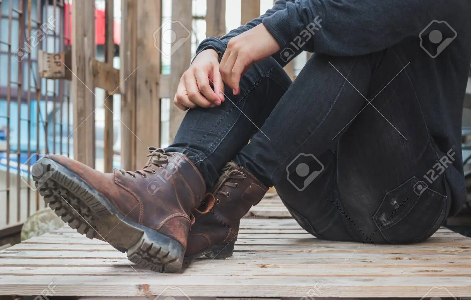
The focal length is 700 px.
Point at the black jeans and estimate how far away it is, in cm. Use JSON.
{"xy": [330, 146], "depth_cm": 127.9}
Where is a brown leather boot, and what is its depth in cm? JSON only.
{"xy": [128, 204], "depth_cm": 112.9}
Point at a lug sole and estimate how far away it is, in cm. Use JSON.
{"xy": [105, 220], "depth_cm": 109.8}
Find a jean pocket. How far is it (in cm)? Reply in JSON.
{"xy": [409, 213], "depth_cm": 135.2}
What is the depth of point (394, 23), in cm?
120.5
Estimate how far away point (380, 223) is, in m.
1.386
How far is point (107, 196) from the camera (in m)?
1.107
